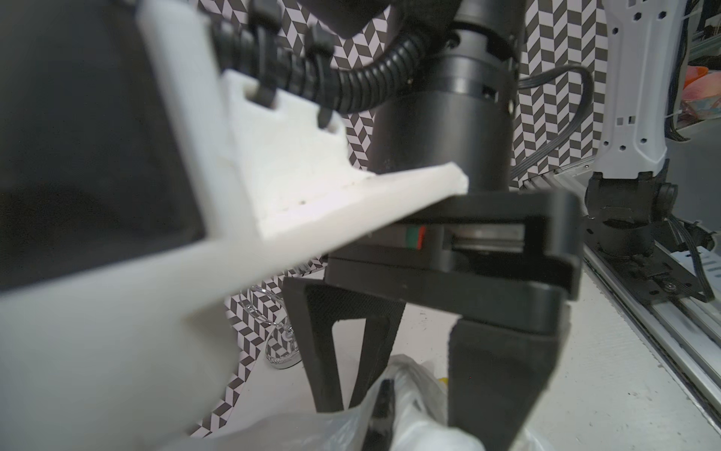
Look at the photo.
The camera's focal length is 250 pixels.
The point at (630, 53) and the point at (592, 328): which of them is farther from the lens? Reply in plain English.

The point at (592, 328) is the more distant one.

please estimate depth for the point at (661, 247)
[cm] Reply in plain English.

34.5 centimeters.

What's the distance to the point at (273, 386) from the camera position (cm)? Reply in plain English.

Estimated at 49.6 centimeters.

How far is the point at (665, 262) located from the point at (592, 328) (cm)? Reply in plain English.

It comes to 13.0 centimeters.

